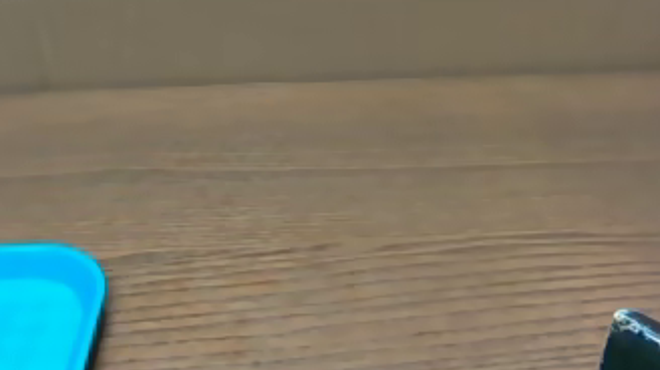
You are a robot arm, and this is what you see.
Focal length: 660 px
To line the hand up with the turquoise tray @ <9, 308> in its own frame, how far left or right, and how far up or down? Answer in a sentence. Move the gripper 5.9 in left and 6.9 in down.
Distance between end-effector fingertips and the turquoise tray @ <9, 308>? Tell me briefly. 12.0 in in a straight line.
